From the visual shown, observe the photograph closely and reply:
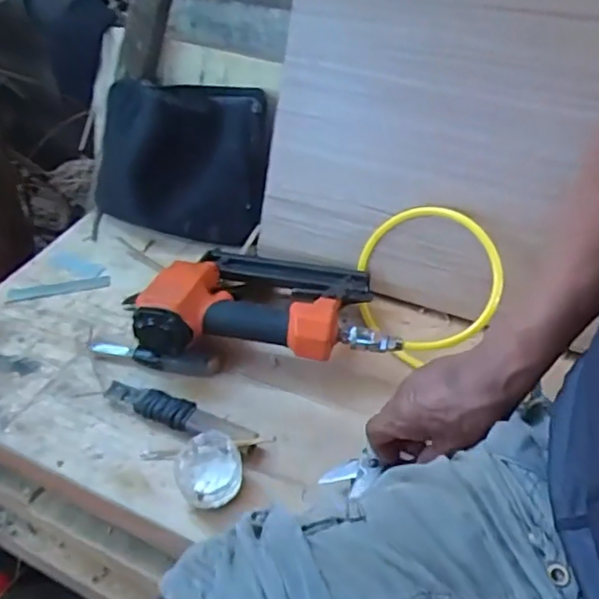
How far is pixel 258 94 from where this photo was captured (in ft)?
2.357

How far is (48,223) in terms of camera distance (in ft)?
4.247

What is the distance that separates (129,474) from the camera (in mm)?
506

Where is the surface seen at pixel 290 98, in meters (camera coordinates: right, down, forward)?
(-0.011, -0.224, 0.640)

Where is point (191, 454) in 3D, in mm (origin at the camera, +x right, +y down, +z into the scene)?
(-94, 135, 500)

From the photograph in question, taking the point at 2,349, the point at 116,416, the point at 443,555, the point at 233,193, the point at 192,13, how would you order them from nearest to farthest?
the point at 443,555
the point at 116,416
the point at 2,349
the point at 233,193
the point at 192,13

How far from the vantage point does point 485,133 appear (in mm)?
557

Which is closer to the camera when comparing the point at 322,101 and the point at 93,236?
the point at 322,101

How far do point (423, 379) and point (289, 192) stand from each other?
31.7 cm

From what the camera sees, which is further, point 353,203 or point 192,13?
point 192,13

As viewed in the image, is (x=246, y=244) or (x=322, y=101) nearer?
(x=322, y=101)

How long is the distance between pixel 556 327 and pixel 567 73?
0.883ft

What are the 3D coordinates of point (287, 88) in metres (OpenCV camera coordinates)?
(-0.013, -0.235, 0.641)

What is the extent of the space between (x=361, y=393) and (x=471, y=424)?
0.517ft

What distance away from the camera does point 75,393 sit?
57.5 cm

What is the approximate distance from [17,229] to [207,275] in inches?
26.57

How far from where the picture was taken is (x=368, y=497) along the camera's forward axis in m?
0.373

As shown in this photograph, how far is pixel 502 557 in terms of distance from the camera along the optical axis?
0.316 metres

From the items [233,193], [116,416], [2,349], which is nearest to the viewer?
[116,416]

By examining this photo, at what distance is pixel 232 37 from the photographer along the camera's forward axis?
792 millimetres

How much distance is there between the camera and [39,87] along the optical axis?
1.247m

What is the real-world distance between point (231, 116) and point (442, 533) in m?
0.541
